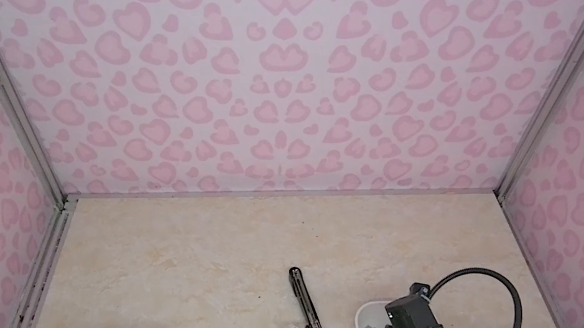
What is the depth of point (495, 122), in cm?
110.4
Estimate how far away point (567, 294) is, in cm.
103.7
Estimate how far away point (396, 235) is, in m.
1.149
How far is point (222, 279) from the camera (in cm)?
106.4
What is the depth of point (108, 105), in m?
1.065
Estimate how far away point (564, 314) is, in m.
1.049
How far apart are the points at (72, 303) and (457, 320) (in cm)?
84.0
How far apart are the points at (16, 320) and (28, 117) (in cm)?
46.8
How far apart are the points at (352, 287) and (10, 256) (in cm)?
78.1
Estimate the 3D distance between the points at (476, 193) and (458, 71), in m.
0.377
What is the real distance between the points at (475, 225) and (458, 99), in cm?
32.8
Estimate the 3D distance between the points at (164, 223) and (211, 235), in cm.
13.2
